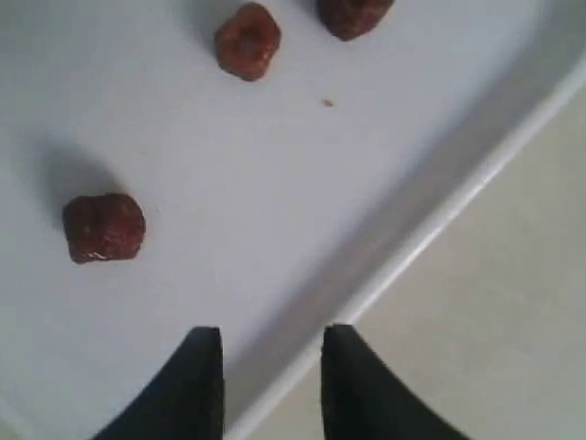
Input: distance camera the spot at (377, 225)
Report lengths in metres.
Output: 0.21 metres
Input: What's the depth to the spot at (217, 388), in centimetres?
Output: 11 centimetres
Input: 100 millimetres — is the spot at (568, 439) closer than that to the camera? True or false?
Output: false
